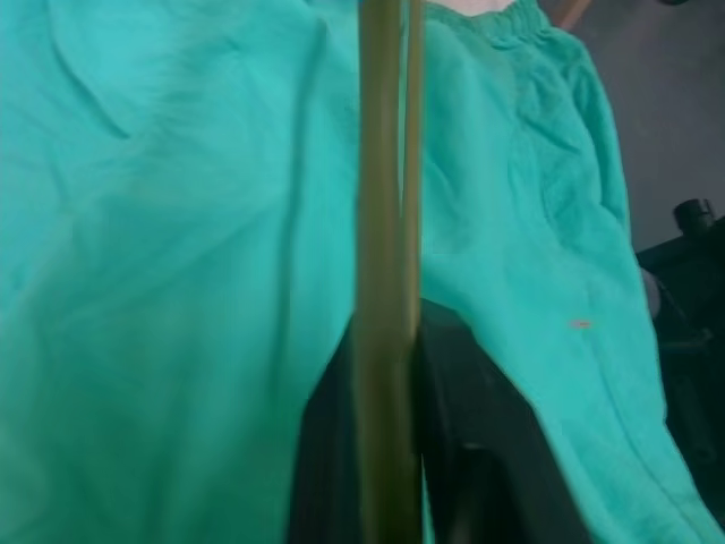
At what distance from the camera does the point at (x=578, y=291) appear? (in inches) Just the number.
7.3
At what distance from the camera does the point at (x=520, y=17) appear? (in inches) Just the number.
10.1
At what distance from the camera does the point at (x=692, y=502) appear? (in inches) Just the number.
5.8
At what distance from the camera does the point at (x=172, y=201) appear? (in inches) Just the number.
5.9
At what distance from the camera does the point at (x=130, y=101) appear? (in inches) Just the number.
6.5
